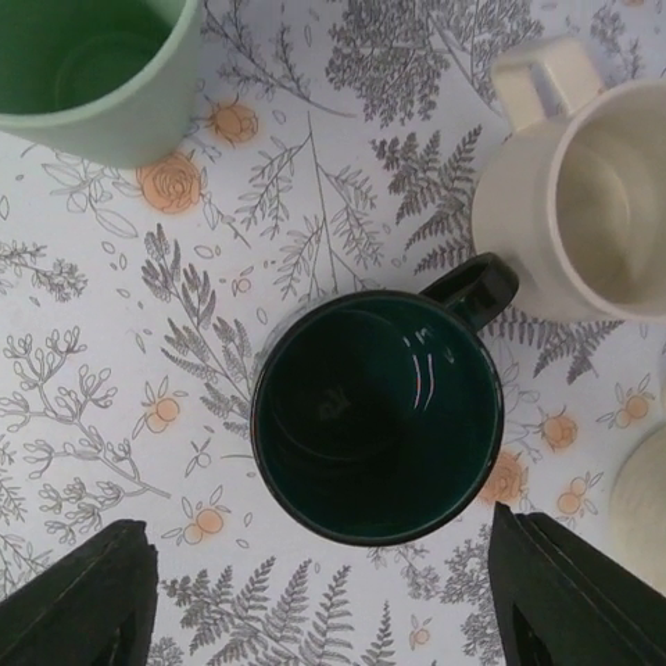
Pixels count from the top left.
Prompt: To slide the mint-green tumbler toward the dark teal mug seen at x=376, y=396, which way do I push it, left or right, from the camera's view?
Response: Right

Prompt: A curtain drawn across the picture starting from the left side would cover which first, the mint-green tumbler or the cream mug seen at x=618, y=200?
Response: The mint-green tumbler

